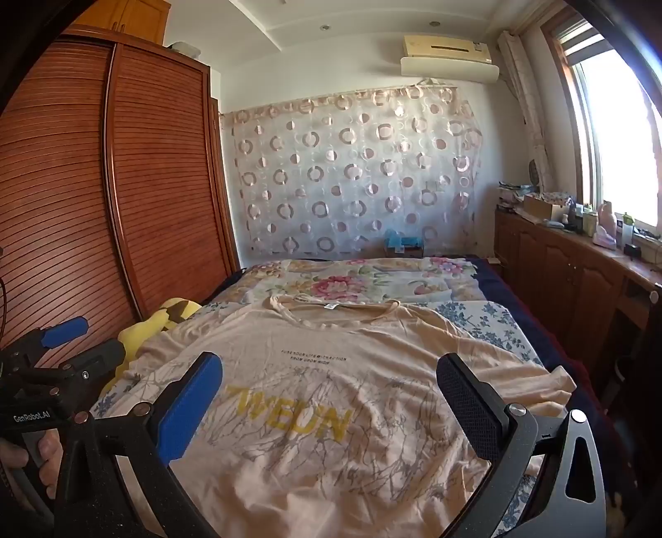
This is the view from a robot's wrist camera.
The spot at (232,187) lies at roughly 2.21 m from the camera.
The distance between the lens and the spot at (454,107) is 1.58 m.
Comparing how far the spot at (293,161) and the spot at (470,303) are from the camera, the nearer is the spot at (470,303).
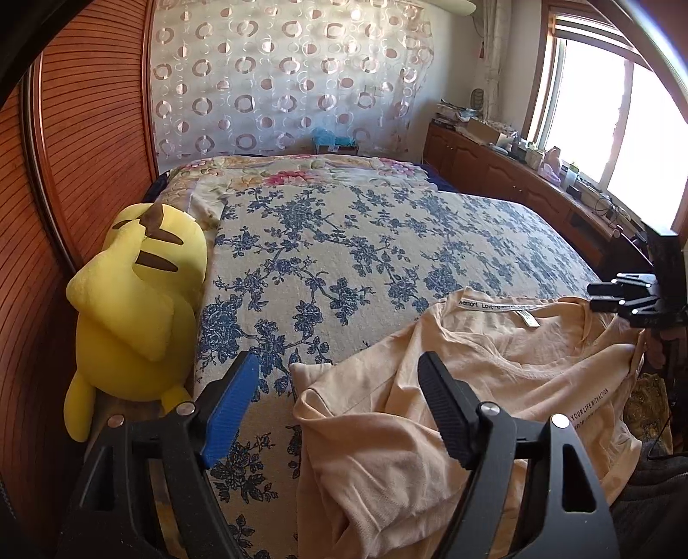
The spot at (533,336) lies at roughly 0.21 m from the camera.
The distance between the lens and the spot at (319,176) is 1.11 m.
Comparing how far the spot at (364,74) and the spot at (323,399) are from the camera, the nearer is the spot at (323,399).
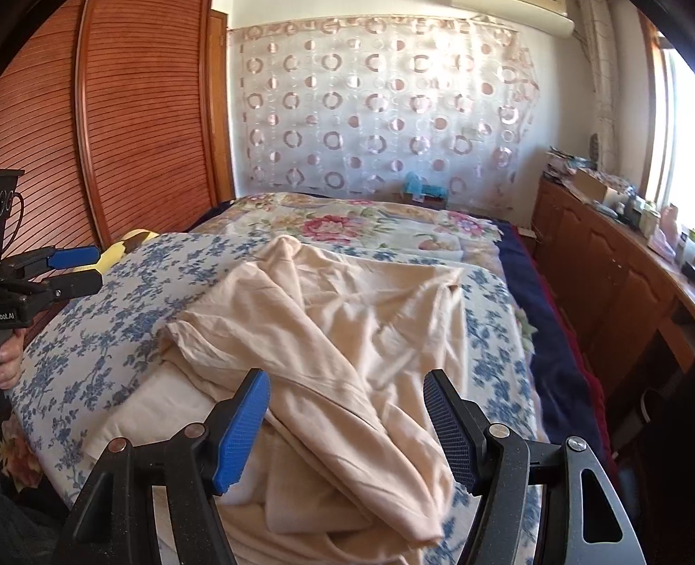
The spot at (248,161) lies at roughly 2.15 m from the camera.
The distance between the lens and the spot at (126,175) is 0.78 m.
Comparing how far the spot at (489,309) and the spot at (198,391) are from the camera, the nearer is the spot at (198,391).
